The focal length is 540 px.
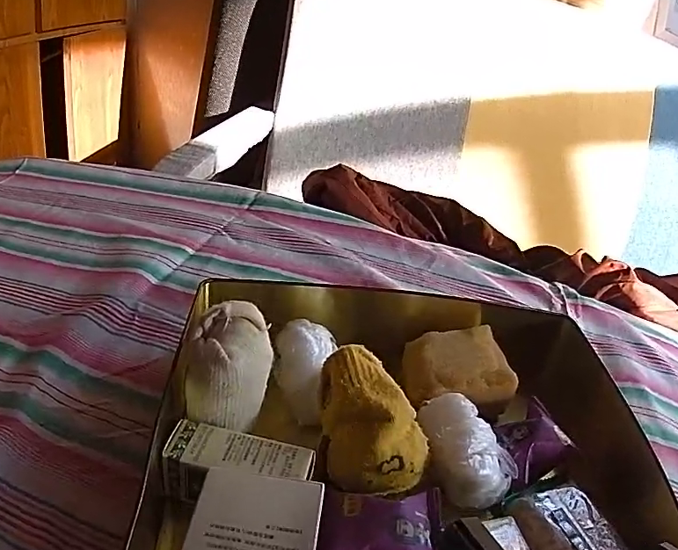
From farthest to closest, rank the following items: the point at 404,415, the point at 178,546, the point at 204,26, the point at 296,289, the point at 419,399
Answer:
1. the point at 204,26
2. the point at 296,289
3. the point at 419,399
4. the point at 404,415
5. the point at 178,546

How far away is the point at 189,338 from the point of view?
293 millimetres

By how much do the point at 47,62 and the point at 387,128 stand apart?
741mm

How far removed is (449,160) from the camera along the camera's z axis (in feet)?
3.412

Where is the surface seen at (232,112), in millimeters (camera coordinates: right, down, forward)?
(-221, -366, 1153)

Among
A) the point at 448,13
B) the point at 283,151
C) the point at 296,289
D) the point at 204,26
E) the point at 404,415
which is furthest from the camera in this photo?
the point at 204,26

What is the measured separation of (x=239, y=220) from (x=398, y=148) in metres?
0.578

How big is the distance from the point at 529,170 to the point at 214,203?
0.684 metres

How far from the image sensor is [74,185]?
597mm

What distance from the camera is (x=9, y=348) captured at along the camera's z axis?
0.331m

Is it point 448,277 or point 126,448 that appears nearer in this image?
point 126,448

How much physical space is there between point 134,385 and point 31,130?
37.67 inches

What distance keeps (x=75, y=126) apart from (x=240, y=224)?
2.546 feet

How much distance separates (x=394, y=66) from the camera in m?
1.017

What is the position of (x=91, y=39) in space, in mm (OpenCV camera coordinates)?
(-547, -588, 1110)

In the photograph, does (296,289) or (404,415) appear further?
(296,289)

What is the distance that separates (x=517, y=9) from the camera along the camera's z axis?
954 mm

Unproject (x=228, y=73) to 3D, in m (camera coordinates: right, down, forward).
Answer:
(-0.225, -0.458, 1.137)

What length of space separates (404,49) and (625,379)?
788 millimetres

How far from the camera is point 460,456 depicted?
27.0 cm

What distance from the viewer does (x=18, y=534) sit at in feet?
0.685

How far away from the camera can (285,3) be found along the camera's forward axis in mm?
1057

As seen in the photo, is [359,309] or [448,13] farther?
[448,13]
